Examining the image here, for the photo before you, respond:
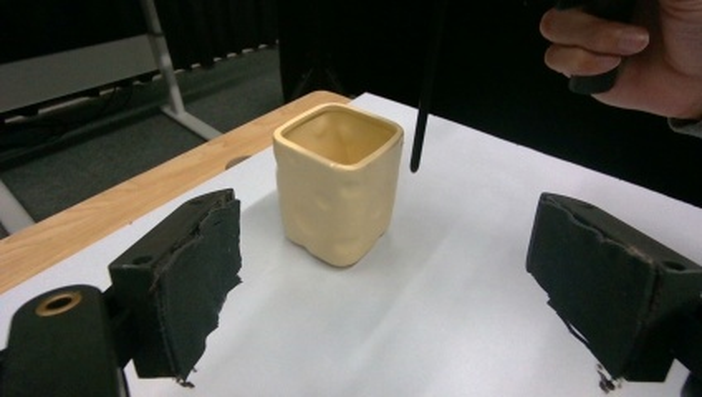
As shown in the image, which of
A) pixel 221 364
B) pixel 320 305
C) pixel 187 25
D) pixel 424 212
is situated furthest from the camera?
pixel 187 25

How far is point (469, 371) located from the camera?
0.252 metres

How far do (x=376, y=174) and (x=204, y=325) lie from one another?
19.9 cm

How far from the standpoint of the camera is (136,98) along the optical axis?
1.888 metres

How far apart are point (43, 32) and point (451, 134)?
1829 mm

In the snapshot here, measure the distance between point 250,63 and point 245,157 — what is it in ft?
6.847

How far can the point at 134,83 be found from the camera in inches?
76.68

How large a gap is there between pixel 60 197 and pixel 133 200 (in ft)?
3.980

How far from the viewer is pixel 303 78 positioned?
57.60 inches

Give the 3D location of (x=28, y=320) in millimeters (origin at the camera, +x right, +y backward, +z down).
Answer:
(-50, -55, 19)

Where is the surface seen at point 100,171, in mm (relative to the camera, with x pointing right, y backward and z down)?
(-1003, -1425, -111)

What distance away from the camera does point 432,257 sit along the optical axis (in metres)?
0.331

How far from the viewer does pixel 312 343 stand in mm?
263

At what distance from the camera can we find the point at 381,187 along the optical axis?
283 mm

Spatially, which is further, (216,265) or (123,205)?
(123,205)

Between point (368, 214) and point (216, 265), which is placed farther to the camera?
point (368, 214)

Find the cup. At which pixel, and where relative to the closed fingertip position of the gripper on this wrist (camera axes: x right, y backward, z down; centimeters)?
(336, 187), offset (-2.0, -14.0, -1.5)

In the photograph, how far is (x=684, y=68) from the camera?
0.634 feet
